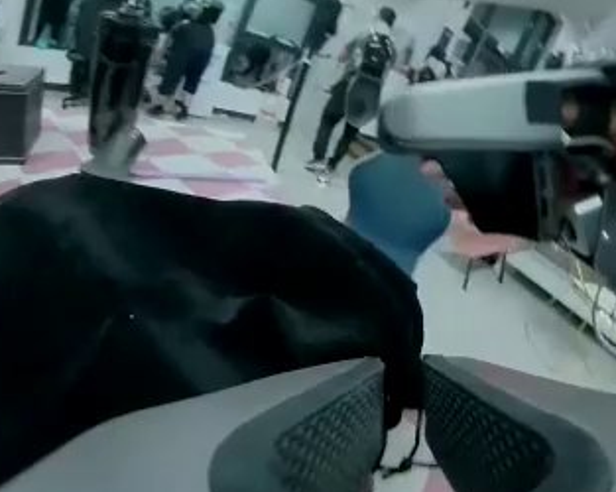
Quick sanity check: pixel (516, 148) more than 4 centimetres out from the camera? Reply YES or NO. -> YES
